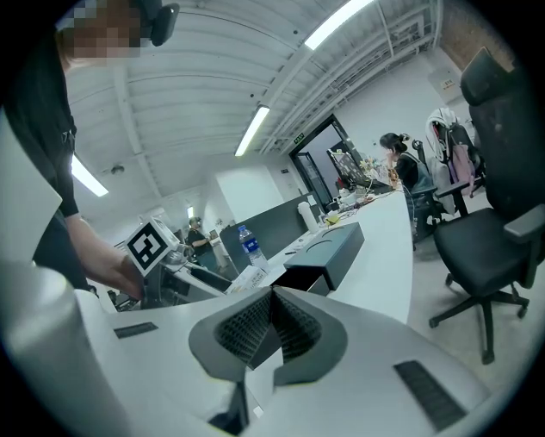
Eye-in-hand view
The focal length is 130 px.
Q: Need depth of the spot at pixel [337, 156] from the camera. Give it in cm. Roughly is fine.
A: about 121 centimetres
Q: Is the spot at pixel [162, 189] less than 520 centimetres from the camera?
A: yes
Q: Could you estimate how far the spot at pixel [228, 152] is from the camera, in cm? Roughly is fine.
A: about 284 centimetres
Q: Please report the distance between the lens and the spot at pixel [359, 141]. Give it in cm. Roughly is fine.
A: about 248 centimetres
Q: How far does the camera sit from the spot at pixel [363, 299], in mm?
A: about 184 millimetres
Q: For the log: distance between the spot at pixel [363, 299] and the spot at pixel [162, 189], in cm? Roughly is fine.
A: about 381 centimetres
